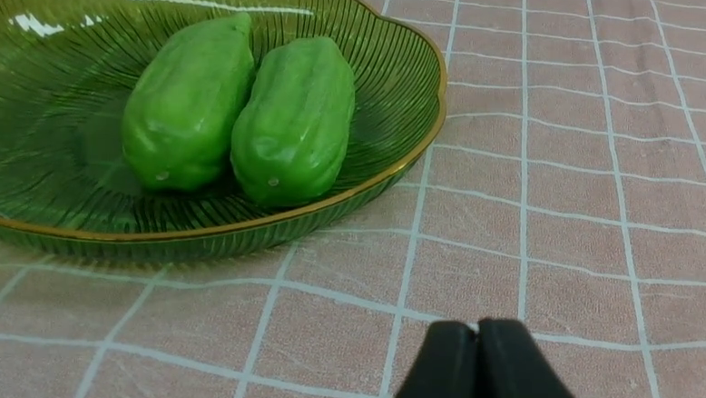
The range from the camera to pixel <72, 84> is 45.8 cm.
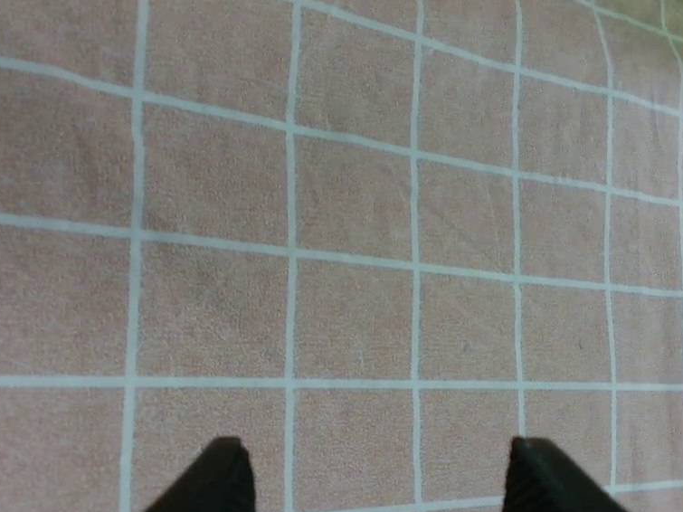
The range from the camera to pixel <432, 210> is 27.5 cm.
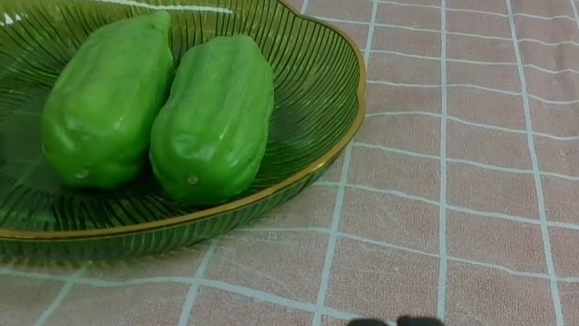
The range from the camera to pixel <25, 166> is 40.4 cm.
